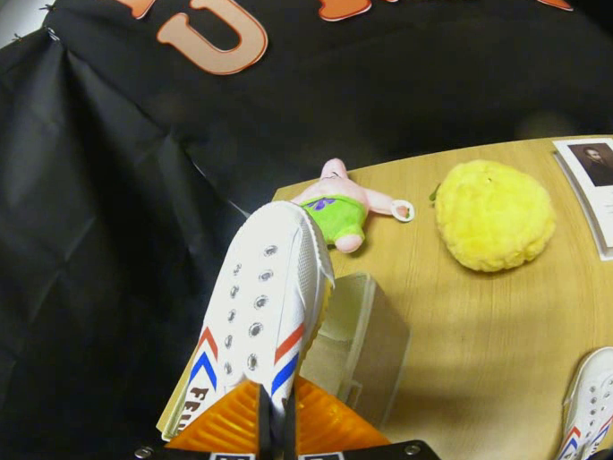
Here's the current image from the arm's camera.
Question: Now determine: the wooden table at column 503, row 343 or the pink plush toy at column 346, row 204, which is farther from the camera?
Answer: pink plush toy

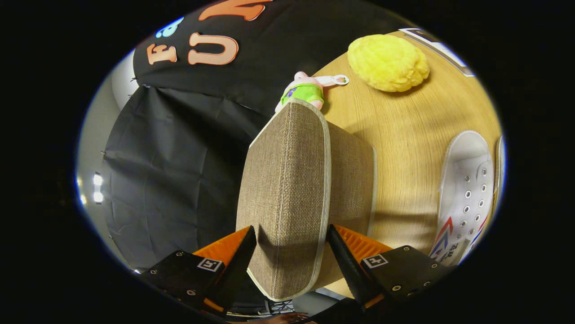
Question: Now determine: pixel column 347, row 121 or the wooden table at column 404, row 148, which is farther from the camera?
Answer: pixel column 347, row 121

